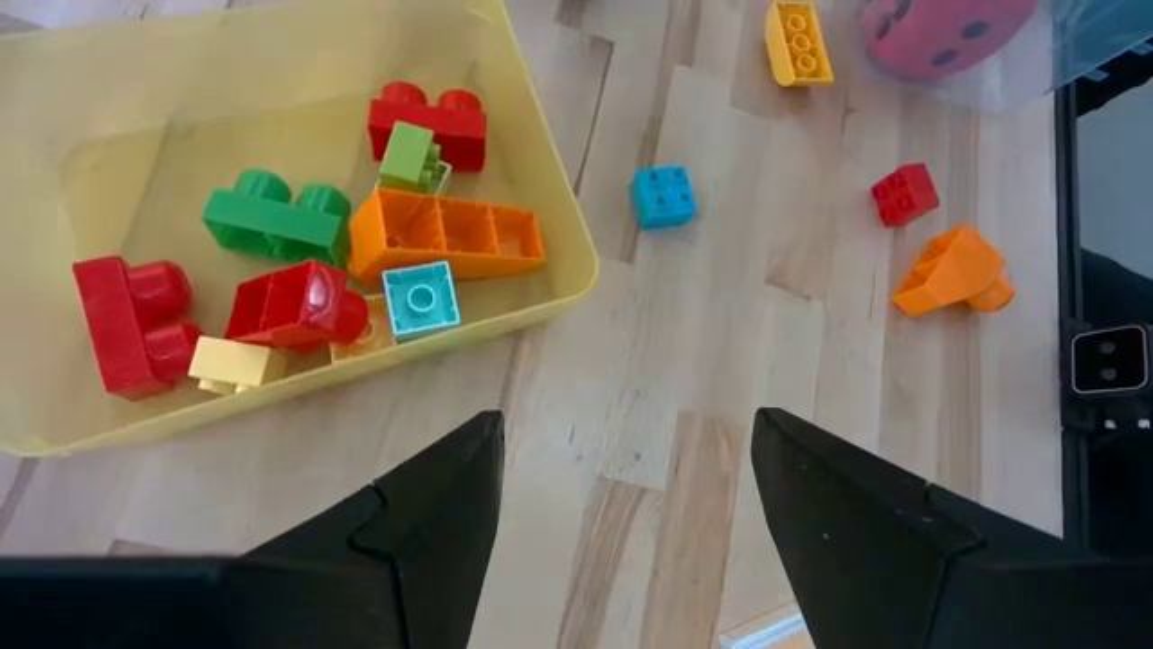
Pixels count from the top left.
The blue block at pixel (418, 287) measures 3 centimeters across.
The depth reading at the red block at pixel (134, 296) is 28 centimeters.
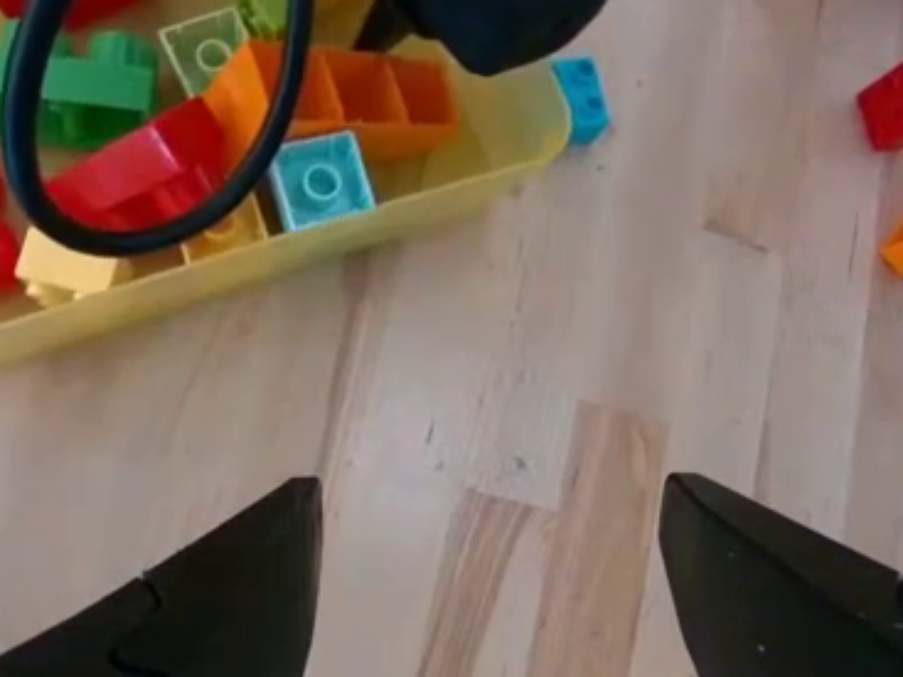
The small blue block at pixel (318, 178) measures 4 centimeters across.
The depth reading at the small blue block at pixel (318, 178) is 29 centimeters.
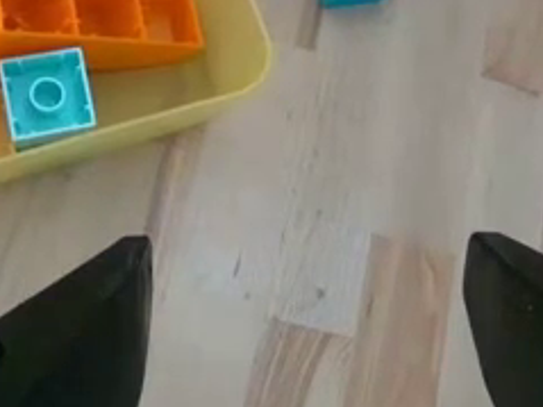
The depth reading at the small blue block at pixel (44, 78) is 29 centimeters.
